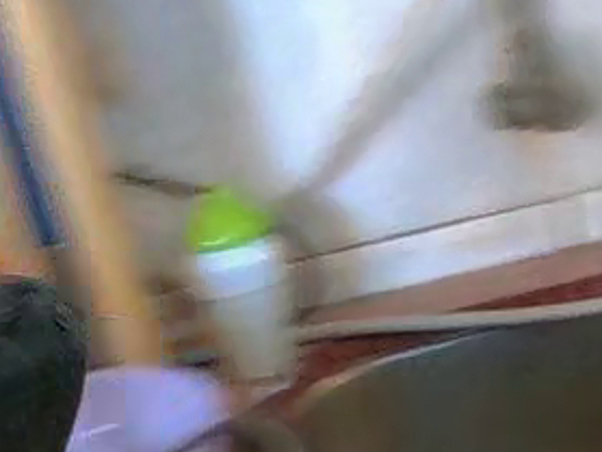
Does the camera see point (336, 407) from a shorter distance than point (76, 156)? No
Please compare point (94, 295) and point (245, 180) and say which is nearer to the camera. point (94, 295)
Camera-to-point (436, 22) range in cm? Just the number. 57.8
